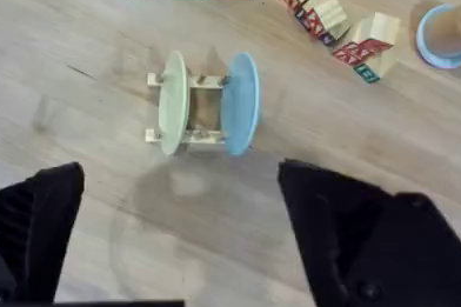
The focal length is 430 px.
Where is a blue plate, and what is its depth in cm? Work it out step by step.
Location: (244, 101)
Edge pixels: (237, 155), (244, 51)
Size in pixels = √((244 - 237)² + (155 - 51)²) = 104 px
Actual size ≈ 11.0 cm
Distance = focal length × actual size / size in pixels = 430 × 11.0 / 104 = 45.5 cm
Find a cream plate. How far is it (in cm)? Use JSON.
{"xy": [172, 101], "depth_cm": 47.4}
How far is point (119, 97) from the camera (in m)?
0.530
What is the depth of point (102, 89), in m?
0.530
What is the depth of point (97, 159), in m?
0.525
